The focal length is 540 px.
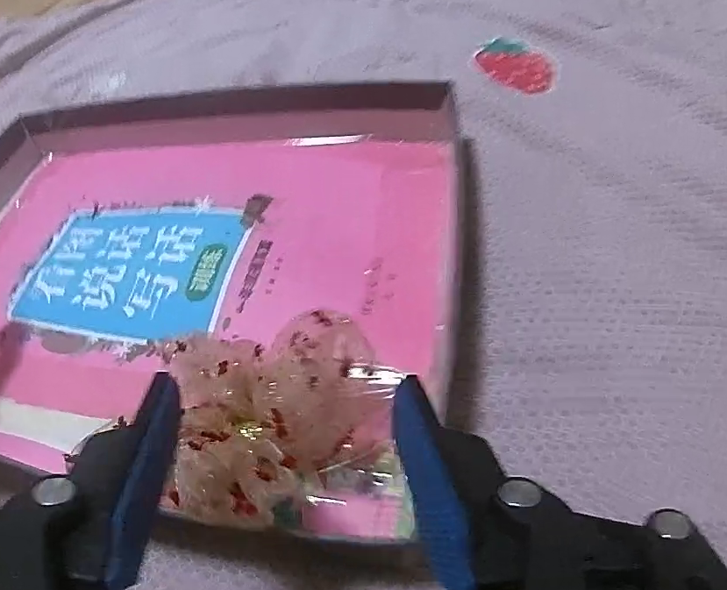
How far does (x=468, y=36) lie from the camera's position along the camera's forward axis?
359 millimetres

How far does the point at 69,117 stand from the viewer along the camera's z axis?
12.39 inches

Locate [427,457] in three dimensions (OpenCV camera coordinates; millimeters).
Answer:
(12, 30, 97)

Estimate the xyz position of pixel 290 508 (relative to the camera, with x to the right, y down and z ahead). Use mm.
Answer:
(-19, 61, 145)

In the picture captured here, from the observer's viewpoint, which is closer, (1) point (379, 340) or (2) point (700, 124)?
(1) point (379, 340)

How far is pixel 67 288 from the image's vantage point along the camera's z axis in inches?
9.79

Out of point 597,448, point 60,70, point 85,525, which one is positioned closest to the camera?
point 85,525

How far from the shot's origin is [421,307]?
0.224 metres

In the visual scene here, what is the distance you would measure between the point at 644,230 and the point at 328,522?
0.615ft

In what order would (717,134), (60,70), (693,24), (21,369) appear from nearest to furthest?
(21,369), (717,134), (693,24), (60,70)

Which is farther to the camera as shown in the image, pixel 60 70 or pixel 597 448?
pixel 60 70

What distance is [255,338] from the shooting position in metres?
0.222

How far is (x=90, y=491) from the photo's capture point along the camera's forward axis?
0.076 meters

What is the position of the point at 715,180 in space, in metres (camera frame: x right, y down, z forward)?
(0.193, -0.056, 0.242)

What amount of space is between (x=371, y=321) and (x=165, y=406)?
0.407ft

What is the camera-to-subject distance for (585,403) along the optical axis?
18.6cm

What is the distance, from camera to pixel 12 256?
274mm

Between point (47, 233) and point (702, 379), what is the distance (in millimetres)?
347

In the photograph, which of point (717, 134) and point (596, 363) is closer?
point (596, 363)

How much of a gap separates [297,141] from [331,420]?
0.195 metres

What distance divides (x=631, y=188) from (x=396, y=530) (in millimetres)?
196

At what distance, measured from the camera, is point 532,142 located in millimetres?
276

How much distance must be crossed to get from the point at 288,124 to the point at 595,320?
19.9 cm
